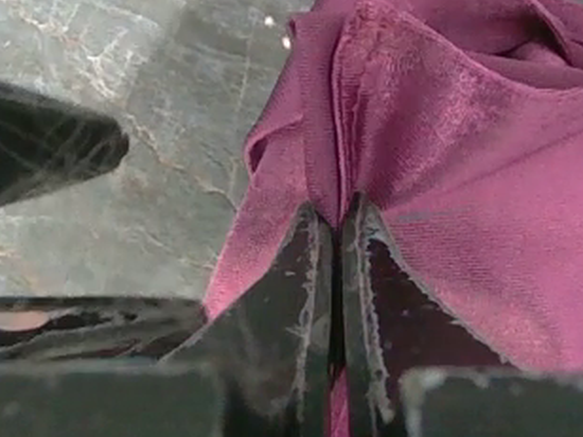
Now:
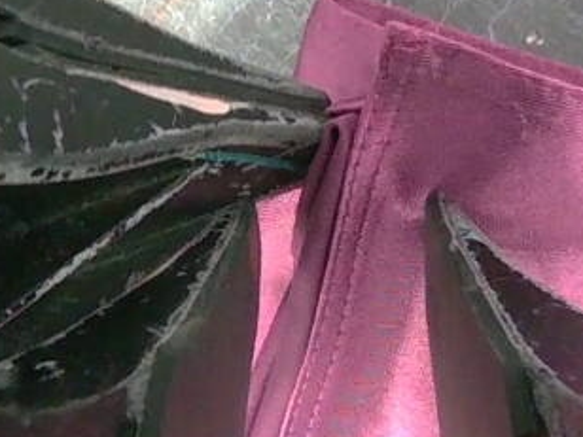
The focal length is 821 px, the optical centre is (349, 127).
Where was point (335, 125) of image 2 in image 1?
moved
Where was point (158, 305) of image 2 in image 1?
on the gripper
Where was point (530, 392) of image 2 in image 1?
on the gripper
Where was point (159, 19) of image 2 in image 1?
out of view
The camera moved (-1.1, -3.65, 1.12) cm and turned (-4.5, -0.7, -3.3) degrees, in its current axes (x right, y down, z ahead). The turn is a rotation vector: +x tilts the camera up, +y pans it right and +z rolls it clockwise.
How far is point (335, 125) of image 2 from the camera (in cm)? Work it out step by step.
Match in image 1: it moved, so can't triangulate
Estimated depth ≈ 15.0 cm
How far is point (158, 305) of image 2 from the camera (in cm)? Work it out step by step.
Match in image 1: it moves with the camera, so can't triangulate
Estimated depth ≈ 9.4 cm
